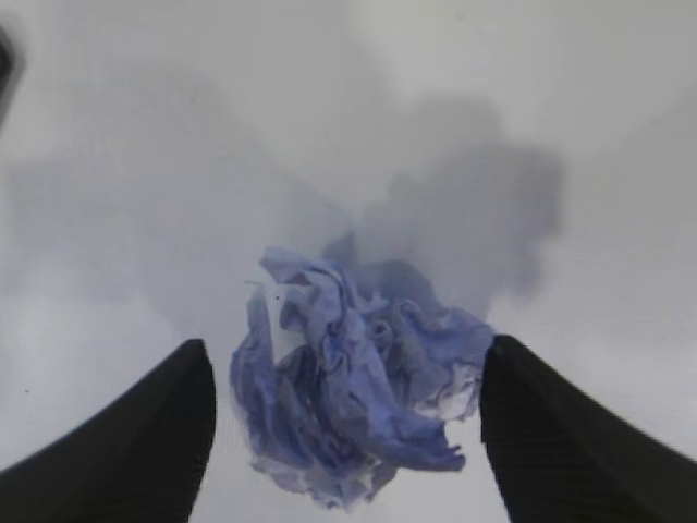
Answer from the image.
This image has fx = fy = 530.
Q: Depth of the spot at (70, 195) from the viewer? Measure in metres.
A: 0.150 metres.
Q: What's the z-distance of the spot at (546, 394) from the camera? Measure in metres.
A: 0.090 metres.
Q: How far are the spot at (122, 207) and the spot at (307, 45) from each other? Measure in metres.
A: 0.069 metres.
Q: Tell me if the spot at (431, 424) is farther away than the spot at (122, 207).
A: Nope.
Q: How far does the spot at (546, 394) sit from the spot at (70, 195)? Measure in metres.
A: 0.132 metres.
